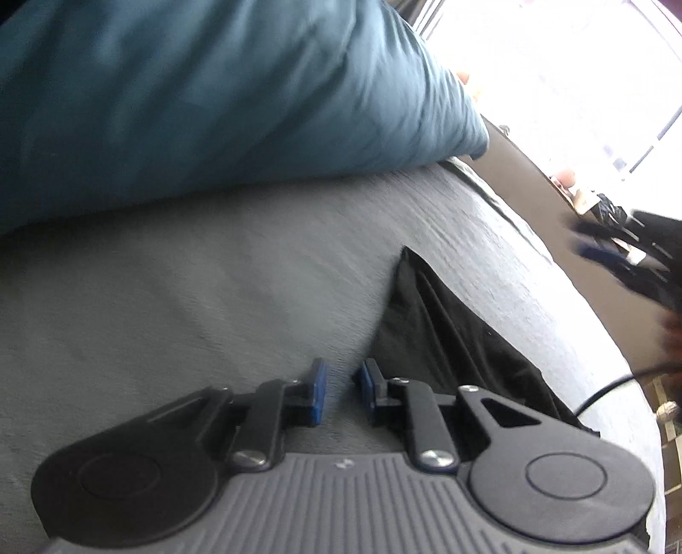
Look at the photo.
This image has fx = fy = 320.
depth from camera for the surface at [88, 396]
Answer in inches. 3.5 in
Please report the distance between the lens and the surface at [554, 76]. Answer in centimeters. 119.5 cm
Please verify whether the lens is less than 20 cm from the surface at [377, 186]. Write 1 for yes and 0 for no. 0
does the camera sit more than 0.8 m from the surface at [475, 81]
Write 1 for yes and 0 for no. 1
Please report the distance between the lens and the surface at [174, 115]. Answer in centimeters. 9.7 cm
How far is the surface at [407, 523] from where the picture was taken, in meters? 0.045 m
